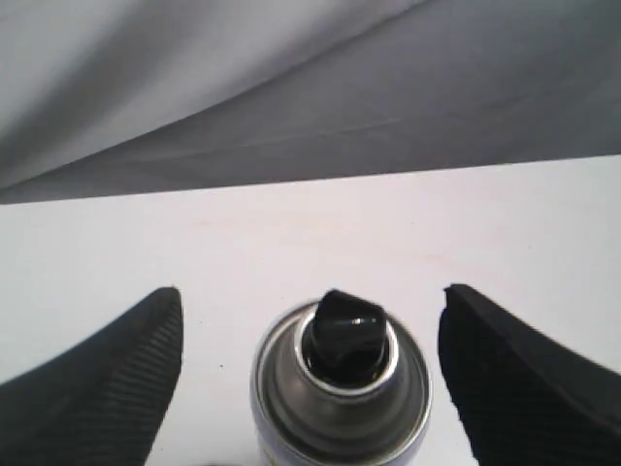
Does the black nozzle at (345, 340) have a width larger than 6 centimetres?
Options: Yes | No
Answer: No
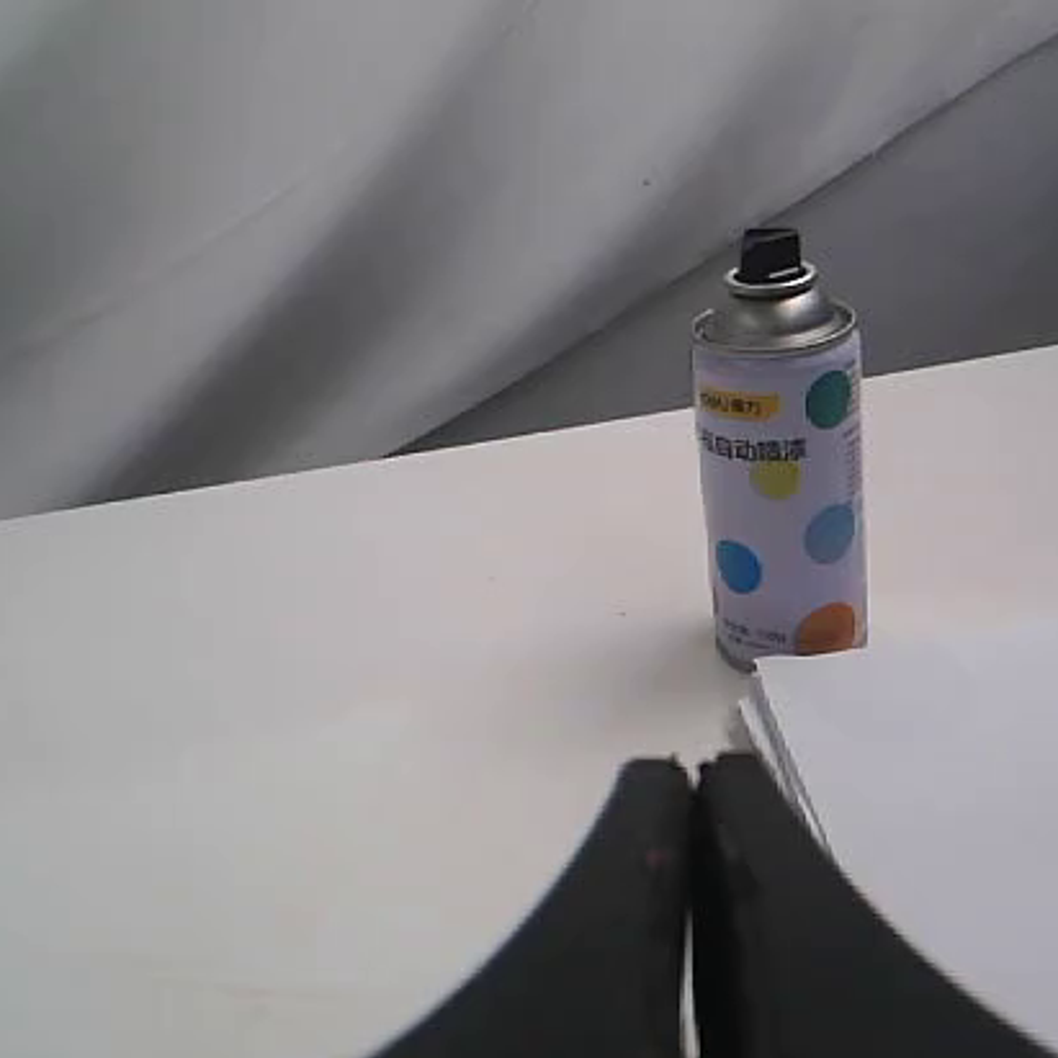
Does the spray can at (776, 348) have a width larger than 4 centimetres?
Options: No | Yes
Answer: Yes
